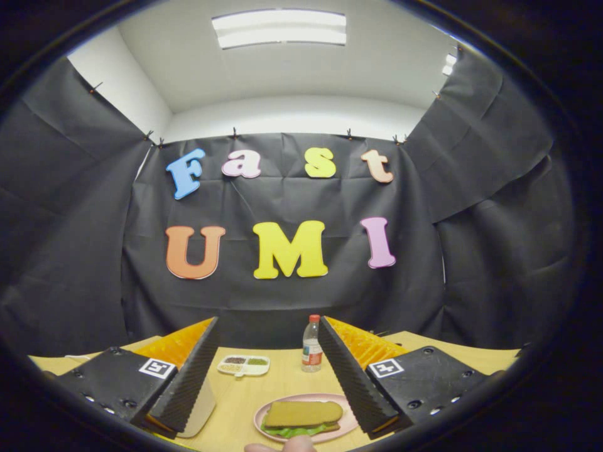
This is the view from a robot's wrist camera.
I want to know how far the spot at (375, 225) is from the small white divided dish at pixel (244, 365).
98.1 cm
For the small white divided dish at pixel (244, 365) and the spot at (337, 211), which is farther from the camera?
the spot at (337, 211)
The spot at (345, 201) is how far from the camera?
111.7 cm
